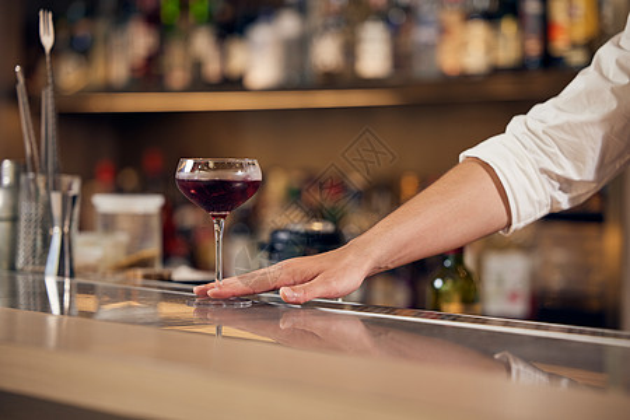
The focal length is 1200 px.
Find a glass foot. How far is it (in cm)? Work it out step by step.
Location: (220, 303)
Edges: (186, 303), (251, 303)
Size in the image = 251 - 186 = 65 px
Actual size ~ 7.1 cm
Depth = focal length * actual size / size in the image = 1200 * 7.1 / 65 = 131.1 cm
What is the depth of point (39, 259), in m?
1.577
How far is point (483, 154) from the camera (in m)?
1.431
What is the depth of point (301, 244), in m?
1.584
